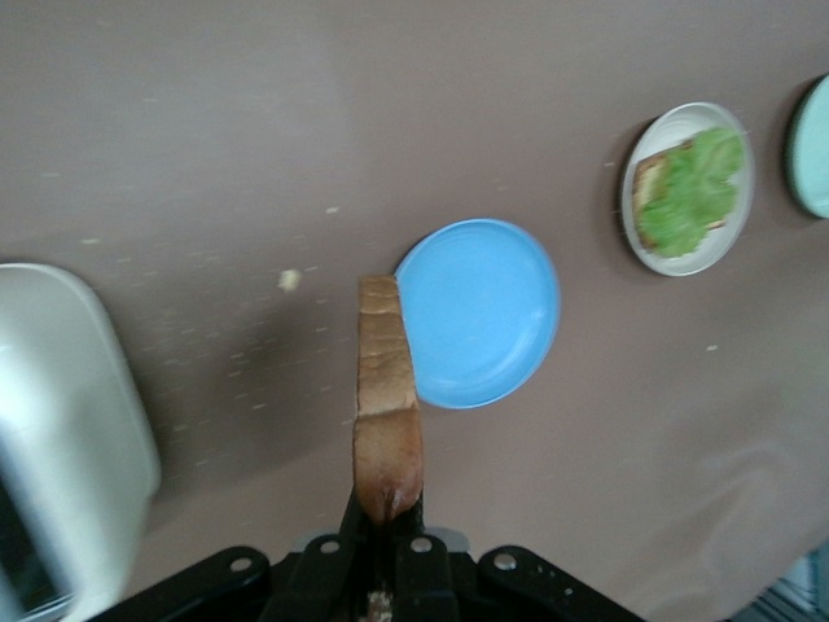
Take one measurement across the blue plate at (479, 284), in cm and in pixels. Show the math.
True span ≈ 19.7 cm
Edge pixels: (465, 220), (499, 397)
Span in the image = sqrt((499 - 465)^2 + (397 - 220)^2) = 180 px
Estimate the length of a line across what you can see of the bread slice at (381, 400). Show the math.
True span ≈ 1.8 cm
Edge pixels: (358, 400), (416, 400)
Span in the image = 416 - 358 = 58 px
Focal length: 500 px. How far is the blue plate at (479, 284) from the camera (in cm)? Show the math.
Depth = focal length * true span / span in the image = 500 * 19.7 / 180 = 54.7 cm
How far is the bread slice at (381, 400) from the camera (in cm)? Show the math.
Depth = focal length * true span / span in the image = 500 * 1.8 / 58 = 15.5 cm
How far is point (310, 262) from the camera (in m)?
0.464
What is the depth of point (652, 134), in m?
0.558
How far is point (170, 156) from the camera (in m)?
0.405
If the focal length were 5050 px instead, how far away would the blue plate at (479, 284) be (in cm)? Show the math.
Depth = focal length * true span / span in the image = 5050 * 19.7 / 180 = 552.7 cm
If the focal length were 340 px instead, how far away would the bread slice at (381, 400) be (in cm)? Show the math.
Depth = focal length * true span / span in the image = 340 * 1.8 / 58 = 10.6 cm
